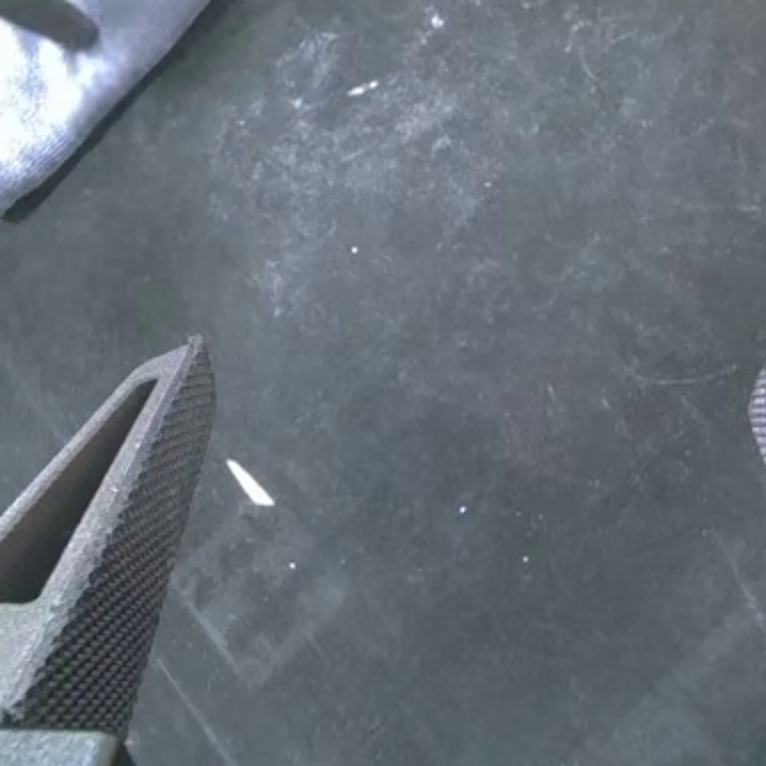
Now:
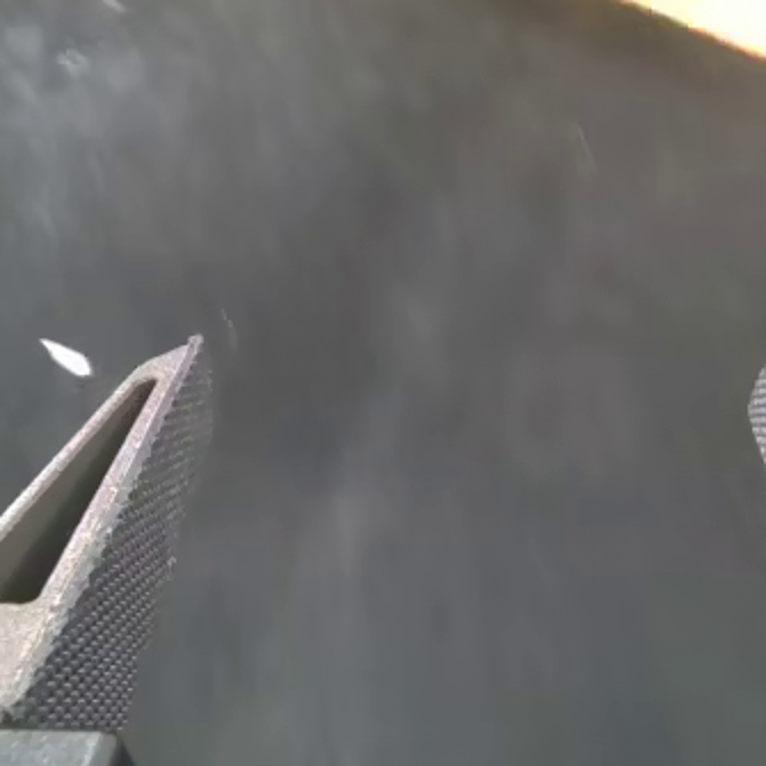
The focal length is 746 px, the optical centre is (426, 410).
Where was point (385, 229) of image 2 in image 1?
[741, 457]
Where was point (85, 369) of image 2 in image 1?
[267, 511]
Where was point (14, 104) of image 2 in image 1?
[287, 129]
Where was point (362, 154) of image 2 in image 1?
[740, 325]
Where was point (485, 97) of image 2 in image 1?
out of view
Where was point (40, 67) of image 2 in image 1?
[330, 87]
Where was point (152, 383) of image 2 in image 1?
on the gripper
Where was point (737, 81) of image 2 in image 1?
out of view
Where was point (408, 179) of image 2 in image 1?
out of view
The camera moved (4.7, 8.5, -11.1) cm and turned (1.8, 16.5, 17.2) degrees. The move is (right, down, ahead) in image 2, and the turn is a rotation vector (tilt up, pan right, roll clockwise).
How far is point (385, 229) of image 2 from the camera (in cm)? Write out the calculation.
Same point in image 1: (741, 457)
Lens distortion: small
Corrected for the turn = (741, 457) rotated by (-1.8, -16.5, -17.2) degrees = (516, 418)
Parallax in y = 418 − 229 = 189 px
Pixels from centre = 418 − 410 = 8 px
Depth = (focal length × move down − pixels from centre × move ahead) ÷ parallax = (746 × 8.5 − 8 × (-11.1)) ÷ 189 = (6341 − (-88.8)) ÷ 189 = 6429.8 ÷ 189 = 34.0 cm
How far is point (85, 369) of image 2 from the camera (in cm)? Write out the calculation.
Same point in image 1: (267, 511)
Lens distortion: small
Corrected for the turn = (267, 511) rotated by (-1.8, -16.5, -17.2) degrees = (70, 629)
Parallax in y = 629 − 369 = 260 px
Pixels from centre = 629 − 410 = 219 px
Depth = (focal length × move down − pixels from centre × move ahead) ÷ parallax = (746 × 8.5 − 219 × (-11.1)) ÷ 260 = (6341 − (-2430.9)) ÷ 260 = 8771.9 ÷ 260 = 33.7 cm
